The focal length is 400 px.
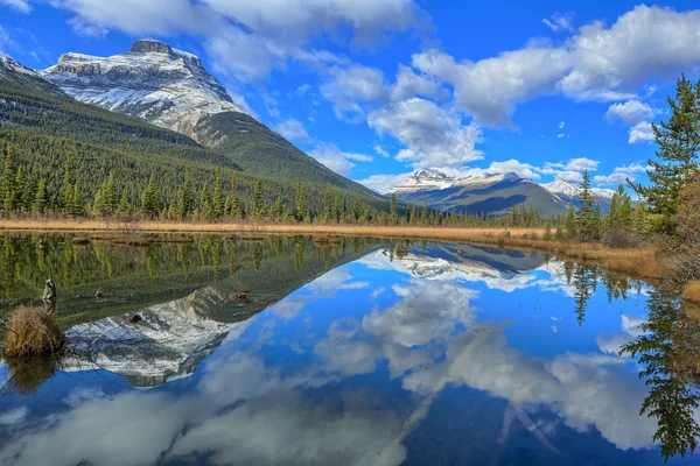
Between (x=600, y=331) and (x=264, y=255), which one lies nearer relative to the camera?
(x=600, y=331)

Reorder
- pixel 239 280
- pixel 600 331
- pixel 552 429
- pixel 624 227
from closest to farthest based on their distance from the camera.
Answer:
1. pixel 552 429
2. pixel 600 331
3. pixel 239 280
4. pixel 624 227

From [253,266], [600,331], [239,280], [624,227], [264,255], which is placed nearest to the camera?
[600,331]

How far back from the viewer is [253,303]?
18.5 metres

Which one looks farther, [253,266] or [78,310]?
[253,266]

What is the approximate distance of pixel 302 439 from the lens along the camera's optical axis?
7258 mm

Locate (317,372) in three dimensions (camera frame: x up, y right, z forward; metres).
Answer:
(-3.72, -0.86, 10.62)

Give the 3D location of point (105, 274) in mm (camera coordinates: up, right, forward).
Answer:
(-2475, -14605, 23766)

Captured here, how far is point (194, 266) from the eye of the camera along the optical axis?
29297 millimetres

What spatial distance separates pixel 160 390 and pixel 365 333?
7192 mm

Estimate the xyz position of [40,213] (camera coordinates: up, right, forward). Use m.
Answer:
(3.81, -61.24, 78.62)

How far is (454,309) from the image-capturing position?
19172 millimetres

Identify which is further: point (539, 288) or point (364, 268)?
point (364, 268)

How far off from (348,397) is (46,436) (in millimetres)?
5752

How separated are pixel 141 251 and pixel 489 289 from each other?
31.8 meters

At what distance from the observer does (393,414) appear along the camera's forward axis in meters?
8.44

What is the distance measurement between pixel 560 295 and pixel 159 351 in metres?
22.4

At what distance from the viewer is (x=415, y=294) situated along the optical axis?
2244 centimetres

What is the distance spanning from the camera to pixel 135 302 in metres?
17.1

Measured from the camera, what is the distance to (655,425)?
8.60 m

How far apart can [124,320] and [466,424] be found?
39.9ft

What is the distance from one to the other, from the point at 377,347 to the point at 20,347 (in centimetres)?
981

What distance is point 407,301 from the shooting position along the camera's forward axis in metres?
20.5
